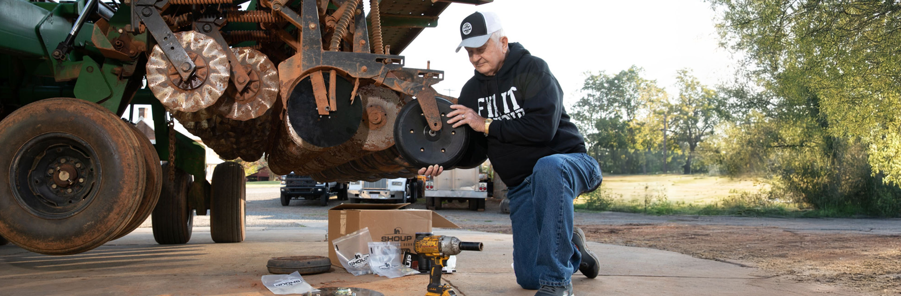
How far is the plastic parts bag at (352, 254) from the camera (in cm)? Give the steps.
Edge pixels: (349, 233), (365, 274)
Real size ≈ 28.6 cm
Size in pixels = √((365 - 349)² + (274 - 233)²) = 44 px
Focal length ≈ 610 px
Depth = focal length · real size / size in pixels = 610 · 28.6 / 44 = 396.5 cm
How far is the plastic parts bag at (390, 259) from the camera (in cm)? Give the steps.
Edge pixels: (373, 271), (419, 272)
Real size ≈ 29.9 cm
Size in pixels = √((419 - 373)² + (272 - 271)²) = 46 px
Depth = focal length · real size / size in pixels = 610 · 29.9 / 46 = 396.5 cm
